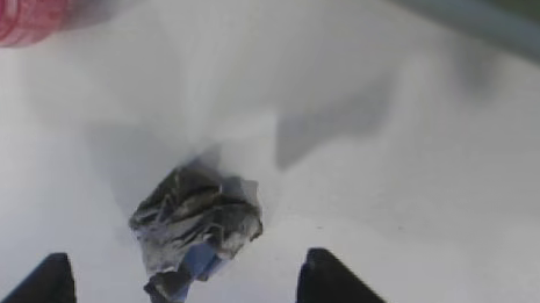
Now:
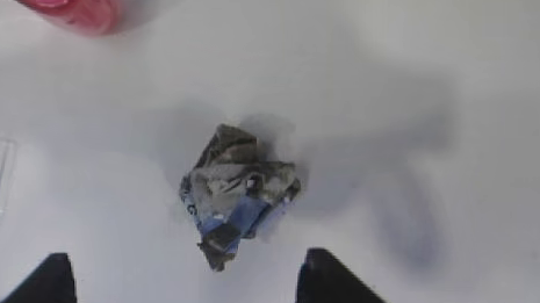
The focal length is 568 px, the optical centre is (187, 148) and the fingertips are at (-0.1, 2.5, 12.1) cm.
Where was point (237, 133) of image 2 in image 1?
[197, 179]
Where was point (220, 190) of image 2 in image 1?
[172, 248]
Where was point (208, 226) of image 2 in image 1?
[156, 271]
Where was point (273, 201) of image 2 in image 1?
[230, 256]
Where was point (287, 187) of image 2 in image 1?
[247, 238]
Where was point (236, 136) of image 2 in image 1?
[196, 182]
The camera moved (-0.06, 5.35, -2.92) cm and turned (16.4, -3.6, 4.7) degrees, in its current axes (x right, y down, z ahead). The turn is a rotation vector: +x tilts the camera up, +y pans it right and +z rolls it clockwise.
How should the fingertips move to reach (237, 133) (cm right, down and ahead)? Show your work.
Same point in image 1: (197, 179)
Lens distortion: small
Corrected for the turn = (197, 179) rotated by (-16.4, 3.6, -4.7) degrees = (244, 347)
Parallax in y = 347 - 133 = 214 px
Pixels from centre = 347 - 148 = 199 px
Depth = (focal length · move down - pixels from centre · move ahead) / parallax = (568 · 5.35 - 199 · (-2.92)) / 214 = (3038.8 - (-581.08)) / 214 = 3619.88 / 214 = 16.9 cm
Right of the camera = (x - centre x) · depth / focal length = (237 - 187) · 16.9 / 568 = 1.5 cm
Down from the camera = (y - centre y) · depth / focal length = (133 - 148) · 16.9 / 568 = -0.4 cm
From the fingertips = (right, down, depth) - fingertips = (1.5, -0.4, 16.9) - (-0.1, 2.5, 12.1) = (1.6, -2.9, 4.8) cm
Between the fingers? no
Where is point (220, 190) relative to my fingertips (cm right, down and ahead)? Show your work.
Same point in image 1: (172, 248)
Lens distortion: small
Corrected for the turn = (172, 248) rotated by (-16.4, 3.6, -4.7) degrees = (224, 429)
Parallax in y = 429 - 190 = 239 px
Pixels from centre = 429 - 148 = 281 px
Depth = (focal length · move down - pixels from centre · move ahead) / parallax = (568 · 5.35 - 281 · (-2.92)) / 239 = (3038.8 - (-820.52)) / 239 = 3859.32 / 239 = 16.1 cm
Right of the camera = (x - centre x) · depth / focal length = (220 - 187) · 16.1 / 568 = 0.9 cm
Down from the camera = (y - centre y) · depth / focal length = (190 - 148) · 16.1 / 568 = 1.2 cm
From the fingertips = (right, down, depth) - fingertips = (0.9, 1.2, 16.1) - (-0.1, 2.5, 12.1) = (1.0, -1.3, 4.0) cm
Between the fingers? no
